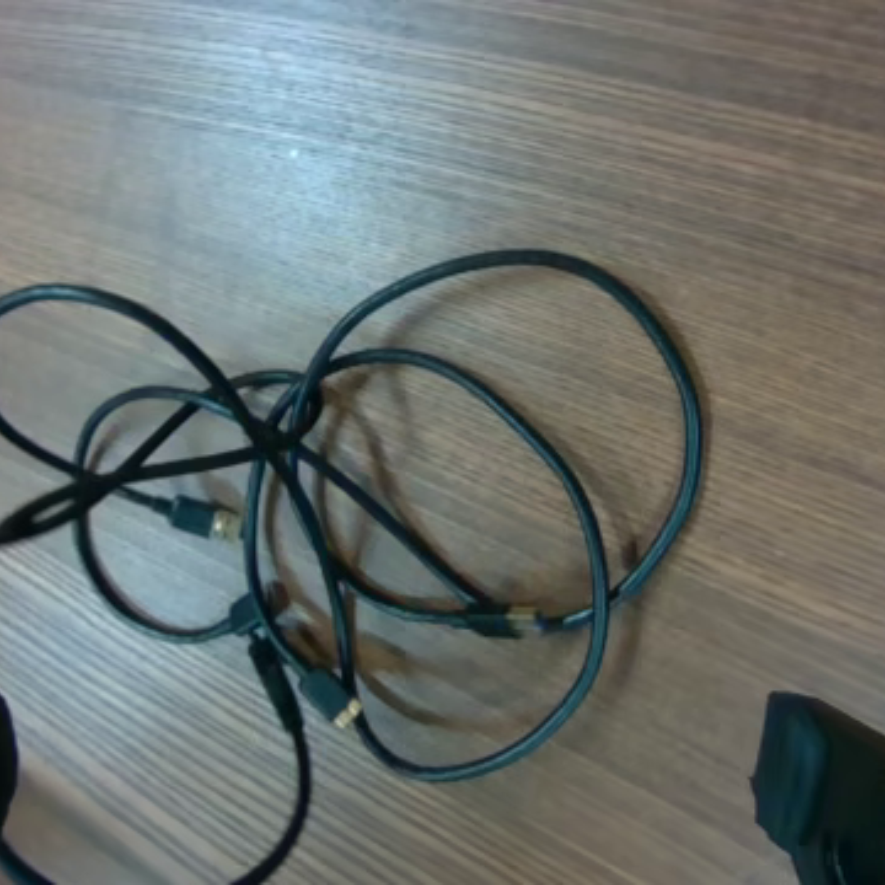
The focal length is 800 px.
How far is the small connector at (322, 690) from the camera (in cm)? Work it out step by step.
Physical span ≈ 2.8 cm
Edges: (306, 674), (353, 721)
Span in the image = √((353 - 306)² + (721 - 674)²) = 66 px
Depth = focal length × physical span / span in the image = 800 × 2.8 / 66 = 33.9 cm
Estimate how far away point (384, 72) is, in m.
0.30
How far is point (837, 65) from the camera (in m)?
0.24
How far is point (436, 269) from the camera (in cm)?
30.2
